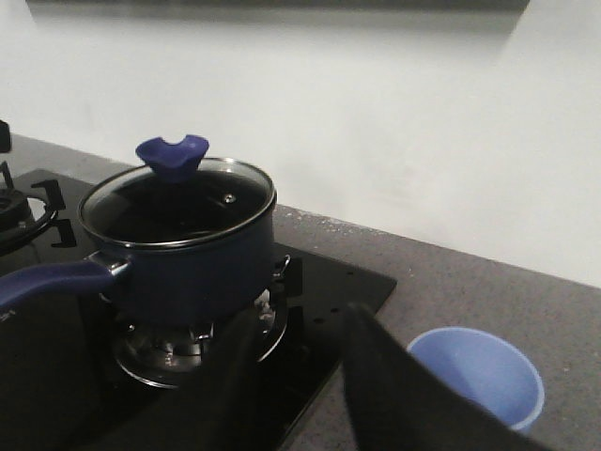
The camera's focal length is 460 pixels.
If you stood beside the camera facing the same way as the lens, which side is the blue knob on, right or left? left
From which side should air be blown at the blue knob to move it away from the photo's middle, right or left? right
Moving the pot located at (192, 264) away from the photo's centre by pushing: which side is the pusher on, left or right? right
